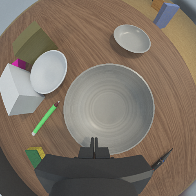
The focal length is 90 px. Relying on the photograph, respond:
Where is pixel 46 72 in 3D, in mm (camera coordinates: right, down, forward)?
(-132, -66, 192)

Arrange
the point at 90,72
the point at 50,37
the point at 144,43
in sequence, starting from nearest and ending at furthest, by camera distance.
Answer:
1. the point at 90,72
2. the point at 144,43
3. the point at 50,37

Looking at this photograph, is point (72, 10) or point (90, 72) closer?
point (90, 72)

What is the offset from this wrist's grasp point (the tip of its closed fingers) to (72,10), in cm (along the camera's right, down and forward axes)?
(-8.3, -39.9, 7.7)

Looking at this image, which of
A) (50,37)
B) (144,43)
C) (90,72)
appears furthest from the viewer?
(50,37)

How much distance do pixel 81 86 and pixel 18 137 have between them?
288 millimetres

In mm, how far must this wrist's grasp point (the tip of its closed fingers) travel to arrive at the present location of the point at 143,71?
181

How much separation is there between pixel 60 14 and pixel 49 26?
0.239 ft

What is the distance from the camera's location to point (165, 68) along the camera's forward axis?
180 millimetres

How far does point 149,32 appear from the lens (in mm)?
186

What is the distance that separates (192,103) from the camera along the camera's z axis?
0.555ft

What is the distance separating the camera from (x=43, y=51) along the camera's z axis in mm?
167

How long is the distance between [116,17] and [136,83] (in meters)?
0.23

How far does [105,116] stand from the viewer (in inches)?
7.07

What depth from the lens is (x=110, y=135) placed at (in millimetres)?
169

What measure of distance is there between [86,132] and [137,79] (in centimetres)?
13.7

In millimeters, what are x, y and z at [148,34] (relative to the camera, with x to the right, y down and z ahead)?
(153, -186, 186)

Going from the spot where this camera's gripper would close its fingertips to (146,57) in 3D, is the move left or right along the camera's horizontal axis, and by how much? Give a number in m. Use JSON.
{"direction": "right", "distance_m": 0.129}

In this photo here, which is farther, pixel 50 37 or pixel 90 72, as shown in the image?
pixel 50 37

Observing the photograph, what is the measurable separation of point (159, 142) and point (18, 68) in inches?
16.14

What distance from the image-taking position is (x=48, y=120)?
0.19 meters

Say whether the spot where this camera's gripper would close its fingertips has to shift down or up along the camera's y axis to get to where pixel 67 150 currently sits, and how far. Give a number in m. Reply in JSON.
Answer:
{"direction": "down", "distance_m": 0.063}

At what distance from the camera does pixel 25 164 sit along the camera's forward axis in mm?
190

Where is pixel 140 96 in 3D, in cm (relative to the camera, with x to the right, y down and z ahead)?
(8.2, -0.4, 15.7)

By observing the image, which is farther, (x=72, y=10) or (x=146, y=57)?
(x=72, y=10)

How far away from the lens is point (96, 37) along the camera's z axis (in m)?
0.19

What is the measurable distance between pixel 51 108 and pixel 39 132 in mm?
88
